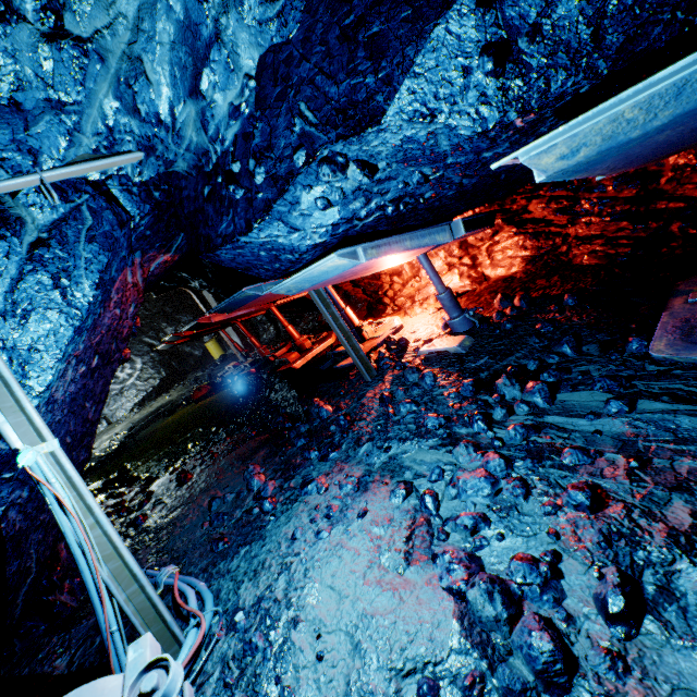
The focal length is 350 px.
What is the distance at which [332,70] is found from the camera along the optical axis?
6.72ft

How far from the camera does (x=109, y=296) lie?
328cm

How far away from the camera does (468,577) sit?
228 centimetres

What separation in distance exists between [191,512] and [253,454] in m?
1.16

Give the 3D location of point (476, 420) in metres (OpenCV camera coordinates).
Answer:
(1.31, 0.74, 3.56)

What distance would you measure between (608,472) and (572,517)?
1.54 feet

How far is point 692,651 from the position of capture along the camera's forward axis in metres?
1.56

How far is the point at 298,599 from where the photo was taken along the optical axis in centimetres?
272

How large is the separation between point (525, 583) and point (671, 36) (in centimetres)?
284

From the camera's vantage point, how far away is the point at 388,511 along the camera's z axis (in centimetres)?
317

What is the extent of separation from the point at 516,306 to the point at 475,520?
3590 mm

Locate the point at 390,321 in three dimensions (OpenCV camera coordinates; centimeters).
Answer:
(96, -61, 795)

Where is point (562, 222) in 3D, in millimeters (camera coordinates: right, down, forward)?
(3648, -2144, 5941)

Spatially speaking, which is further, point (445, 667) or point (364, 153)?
point (364, 153)

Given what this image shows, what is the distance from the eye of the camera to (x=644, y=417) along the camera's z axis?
2.72 m

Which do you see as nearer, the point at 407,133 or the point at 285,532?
the point at 407,133

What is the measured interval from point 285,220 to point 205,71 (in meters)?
1.09

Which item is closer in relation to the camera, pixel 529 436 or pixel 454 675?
pixel 454 675

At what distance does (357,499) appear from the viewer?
3469 millimetres

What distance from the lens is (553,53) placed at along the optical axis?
1.57 meters

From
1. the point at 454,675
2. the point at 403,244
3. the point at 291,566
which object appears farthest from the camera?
the point at 403,244

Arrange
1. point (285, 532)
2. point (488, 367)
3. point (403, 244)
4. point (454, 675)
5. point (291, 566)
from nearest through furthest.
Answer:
point (454, 675) < point (291, 566) < point (285, 532) < point (403, 244) < point (488, 367)

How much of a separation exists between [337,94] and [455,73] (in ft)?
2.34
